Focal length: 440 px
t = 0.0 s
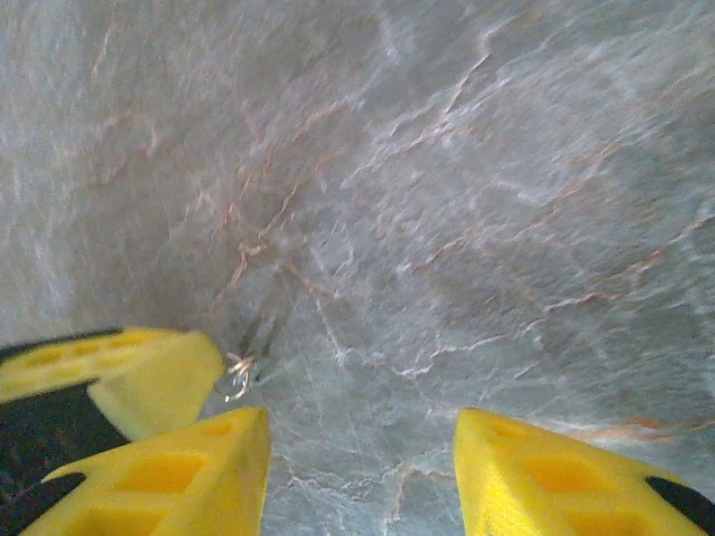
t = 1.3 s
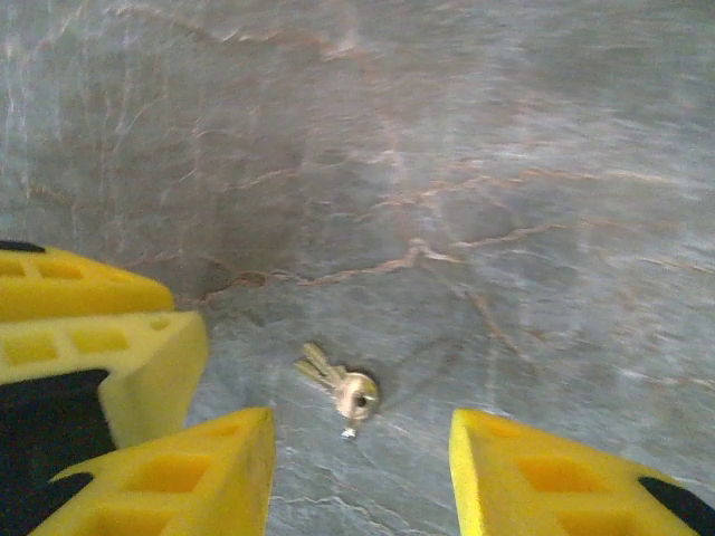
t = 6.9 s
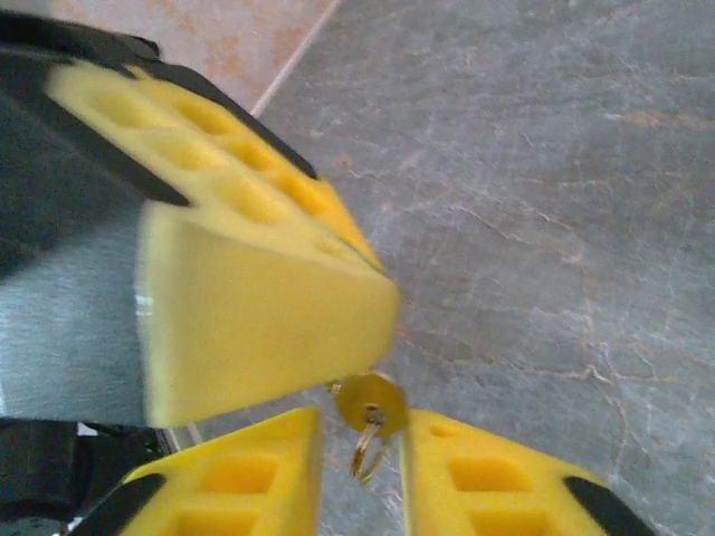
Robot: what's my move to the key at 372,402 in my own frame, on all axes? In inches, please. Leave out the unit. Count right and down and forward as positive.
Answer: [+0.1, -0.5, -0.2]
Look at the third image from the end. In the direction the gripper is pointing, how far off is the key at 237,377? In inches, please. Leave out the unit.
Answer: 2.8
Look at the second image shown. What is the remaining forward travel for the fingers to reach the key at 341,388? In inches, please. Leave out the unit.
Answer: 1.7
